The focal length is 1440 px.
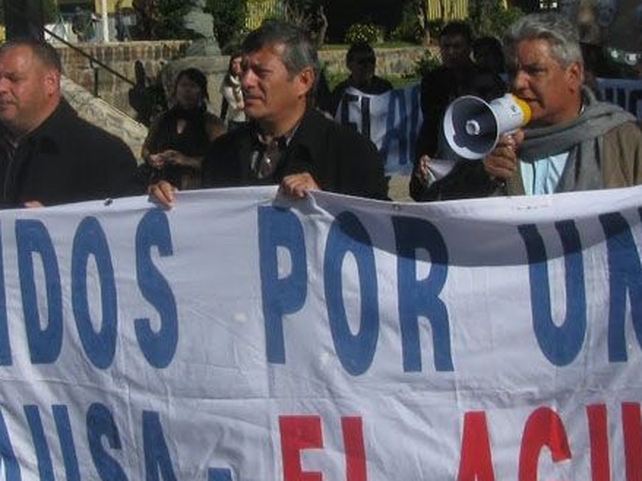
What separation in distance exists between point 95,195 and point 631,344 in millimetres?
1865

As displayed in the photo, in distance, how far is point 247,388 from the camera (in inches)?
172

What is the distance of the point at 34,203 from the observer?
15.8 ft

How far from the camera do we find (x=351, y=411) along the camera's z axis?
14.0 feet

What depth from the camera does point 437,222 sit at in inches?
164

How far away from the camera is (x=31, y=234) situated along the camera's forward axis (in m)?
4.63

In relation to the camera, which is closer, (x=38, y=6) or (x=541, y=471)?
(x=541, y=471)

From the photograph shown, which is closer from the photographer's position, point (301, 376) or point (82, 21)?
point (301, 376)

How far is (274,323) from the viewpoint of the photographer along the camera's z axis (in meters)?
4.35

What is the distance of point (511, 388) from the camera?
412cm

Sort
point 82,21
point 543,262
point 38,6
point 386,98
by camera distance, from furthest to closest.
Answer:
point 82,21 → point 38,6 → point 386,98 → point 543,262

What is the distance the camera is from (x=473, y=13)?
47.6 metres

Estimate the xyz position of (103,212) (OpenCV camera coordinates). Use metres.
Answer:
(-0.69, -0.09, 4.53)

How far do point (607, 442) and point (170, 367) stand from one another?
1.32 m

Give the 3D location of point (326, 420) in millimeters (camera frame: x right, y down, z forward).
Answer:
(14, 525, 4307)

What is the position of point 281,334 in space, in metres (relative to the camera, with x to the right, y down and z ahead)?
(-0.12, 0.28, 4.34)

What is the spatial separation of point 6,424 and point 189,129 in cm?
321

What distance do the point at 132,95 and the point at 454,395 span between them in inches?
626

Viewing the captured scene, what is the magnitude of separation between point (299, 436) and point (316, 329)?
32 cm

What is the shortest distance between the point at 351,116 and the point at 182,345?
7.18 metres

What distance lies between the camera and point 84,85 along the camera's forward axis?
20.9m

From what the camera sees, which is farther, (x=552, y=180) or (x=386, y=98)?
(x=386, y=98)

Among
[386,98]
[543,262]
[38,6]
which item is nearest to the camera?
[543,262]
